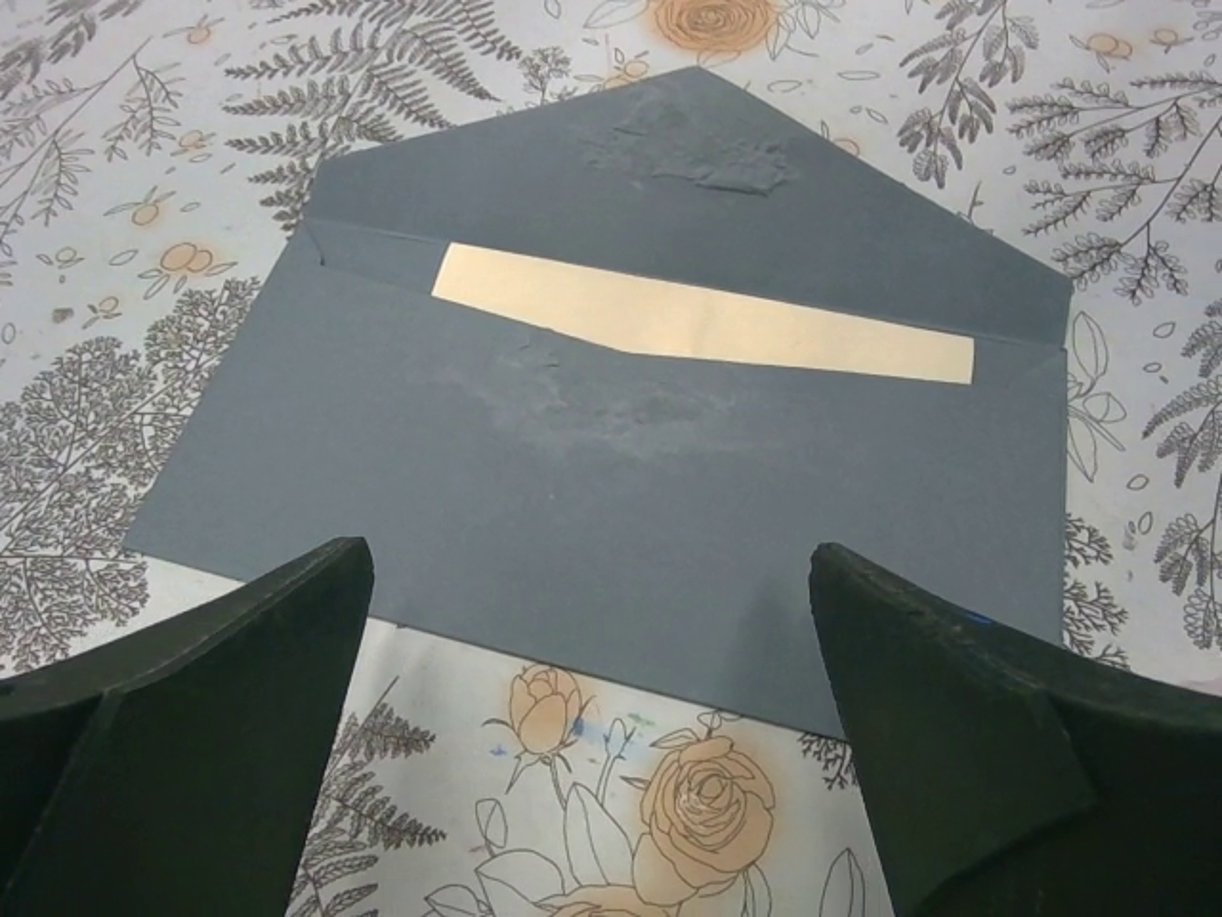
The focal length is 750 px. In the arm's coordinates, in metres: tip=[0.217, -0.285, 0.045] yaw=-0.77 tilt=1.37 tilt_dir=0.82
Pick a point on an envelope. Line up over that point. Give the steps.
Envelope: pixel (592, 482)
Where the gripper would land: (595, 596)
Gap right in the image ≈ -0.001 m
Gap up in the image ≈ 0.028 m
Image right, in the arm's axes = (cos(yaw), sin(yaw)) = (cos(-0.77), sin(-0.77)) = (0.718, -0.696)
Image up, in the arm's axes = (-sin(yaw), cos(yaw)) = (0.696, 0.718)
Move = gap right × image right + gap up × image up = -0.001 × (0.718, -0.696) + 0.028 × (0.696, 0.718) = (0.019, 0.021) m
Goal = tip + move = (0.217, -0.285) + (0.019, 0.021) = (0.236, -0.264) m
Length of the move = √(0.019² + 0.021²) = 0.028 m
Lined up already (within 0.02 m)? 0.028 ≥ 0.02, so no
